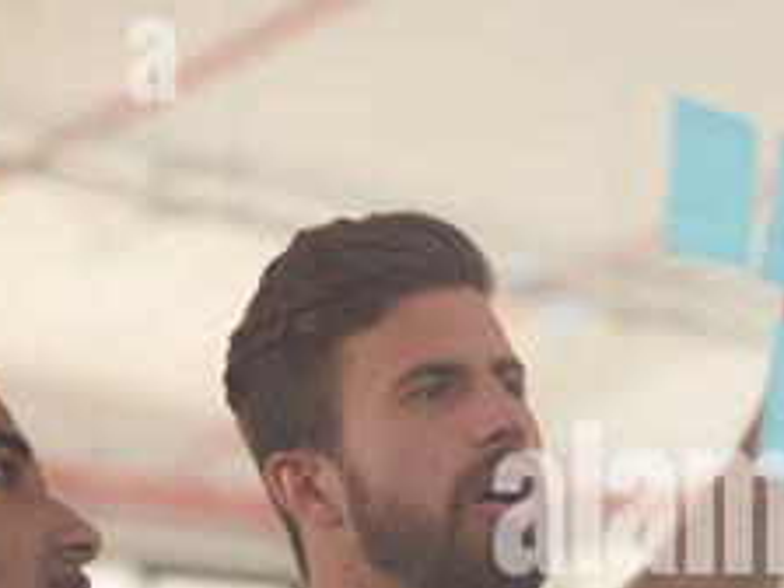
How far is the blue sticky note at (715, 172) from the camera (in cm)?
235.8
